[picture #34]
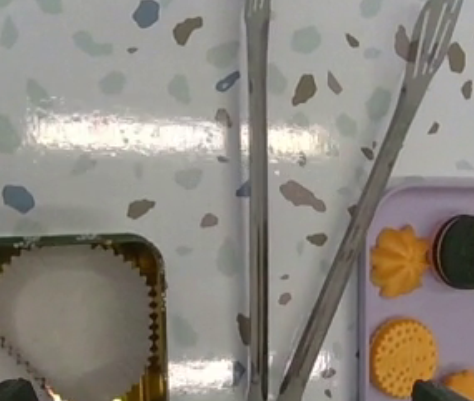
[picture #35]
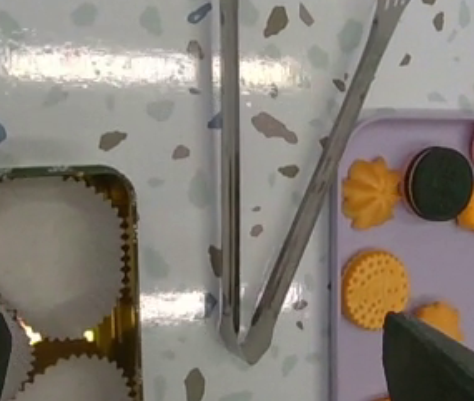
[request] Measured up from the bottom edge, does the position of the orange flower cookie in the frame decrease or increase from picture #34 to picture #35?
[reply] increase
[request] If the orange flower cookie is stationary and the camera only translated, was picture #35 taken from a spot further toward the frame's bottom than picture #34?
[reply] yes
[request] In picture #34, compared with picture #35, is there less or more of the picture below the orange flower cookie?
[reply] less
